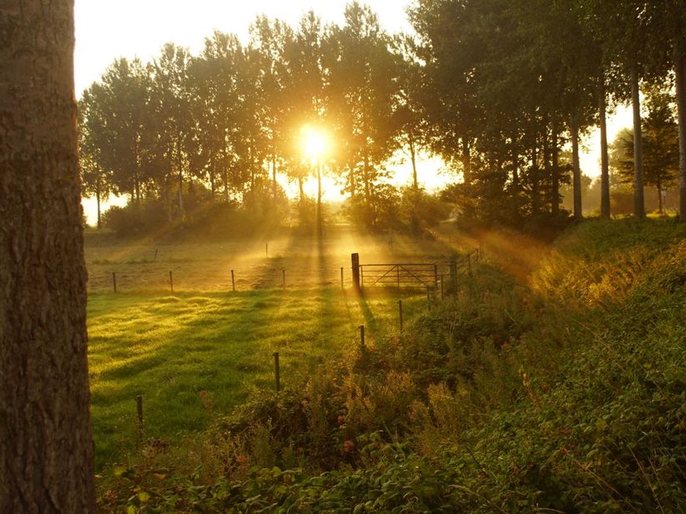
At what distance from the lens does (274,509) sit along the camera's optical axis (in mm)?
3488

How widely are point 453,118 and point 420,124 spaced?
18.1 ft

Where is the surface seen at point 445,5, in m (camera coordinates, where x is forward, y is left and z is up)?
(34.62, -7.22, 17.76)

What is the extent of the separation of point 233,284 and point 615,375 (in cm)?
1909

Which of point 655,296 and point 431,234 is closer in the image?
point 655,296

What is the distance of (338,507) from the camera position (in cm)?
347

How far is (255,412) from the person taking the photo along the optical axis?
24.6ft

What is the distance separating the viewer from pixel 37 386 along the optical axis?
2172mm

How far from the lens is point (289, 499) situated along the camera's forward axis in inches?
140

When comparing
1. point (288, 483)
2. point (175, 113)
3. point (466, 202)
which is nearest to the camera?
point (288, 483)

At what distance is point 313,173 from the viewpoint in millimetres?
51048

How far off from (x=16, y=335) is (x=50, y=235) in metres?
0.42

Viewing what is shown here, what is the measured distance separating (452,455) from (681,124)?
15693 millimetres

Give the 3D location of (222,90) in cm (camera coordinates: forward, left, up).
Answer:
(5334, 1243, 1738)

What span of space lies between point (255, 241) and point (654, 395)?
157 ft

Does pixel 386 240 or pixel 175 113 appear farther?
pixel 175 113

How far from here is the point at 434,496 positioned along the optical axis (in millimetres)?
3381

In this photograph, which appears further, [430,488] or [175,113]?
[175,113]

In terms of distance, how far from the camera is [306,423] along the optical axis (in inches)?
283

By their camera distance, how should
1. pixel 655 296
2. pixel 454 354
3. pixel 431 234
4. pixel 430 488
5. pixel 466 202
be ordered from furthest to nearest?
pixel 431 234
pixel 466 202
pixel 454 354
pixel 655 296
pixel 430 488

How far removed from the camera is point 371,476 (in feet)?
12.5

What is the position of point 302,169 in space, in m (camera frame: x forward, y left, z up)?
(52.10, 4.11, 9.06)

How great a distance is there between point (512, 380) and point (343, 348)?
5272 millimetres
